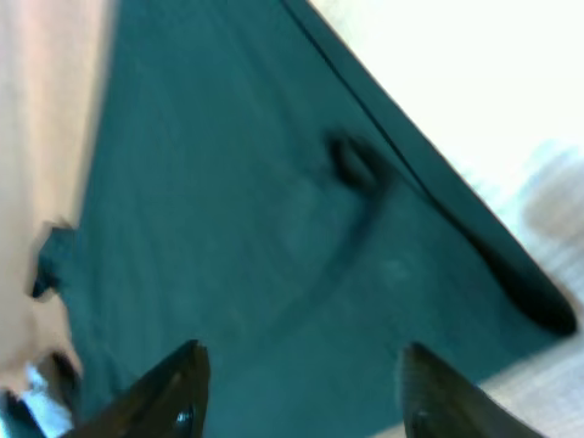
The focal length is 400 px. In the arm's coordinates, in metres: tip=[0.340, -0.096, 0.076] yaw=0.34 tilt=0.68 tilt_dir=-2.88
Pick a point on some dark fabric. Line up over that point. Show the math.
Dark fabric: pixel (236, 253)
Going straight down, the gripper lands at: (438, 243)
Gap right in the image ~ -0.125 m
Gap up in the image ~ -0.046 m
Image right, in the arm's axes = (cos(yaw), sin(yaw)) = (cos(0.34), sin(0.34)) = (0.943, 0.333)
Image up, in the arm's axes = (-sin(yaw), cos(yaw)) = (-0.333, 0.943)
Move = gap right * image right + gap up * image up = -0.125 * (0.943, 0.333) + (-0.046) * (-0.333, 0.943) = (-0.103, -0.085) m
New position = tip + move = (0.340, -0.096) + (-0.103, -0.085) = (0.237, -0.181) m
Length of the move = sqrt((-0.103)**2 + (-0.085)**2) = 0.134 m
Lined up already (within 0.02 m)? 0.134 >= 0.02, so no
